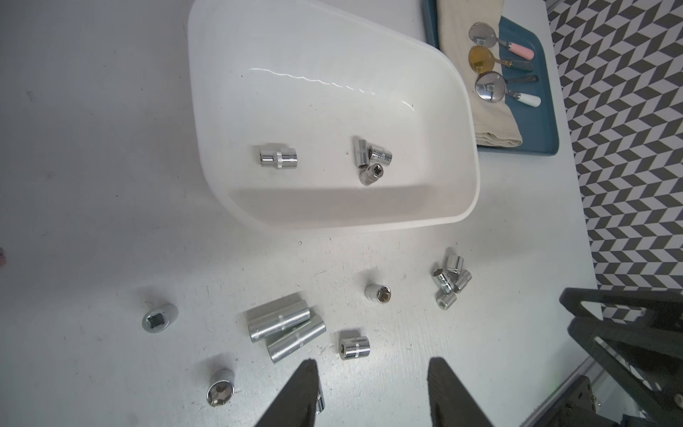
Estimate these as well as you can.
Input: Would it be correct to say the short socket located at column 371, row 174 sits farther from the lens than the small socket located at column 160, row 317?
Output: yes
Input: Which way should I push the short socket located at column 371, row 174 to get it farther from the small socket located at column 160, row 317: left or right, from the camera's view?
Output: right
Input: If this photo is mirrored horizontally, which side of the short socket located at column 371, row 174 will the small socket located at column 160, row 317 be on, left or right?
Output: right
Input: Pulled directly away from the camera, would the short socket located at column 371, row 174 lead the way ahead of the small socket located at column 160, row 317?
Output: yes
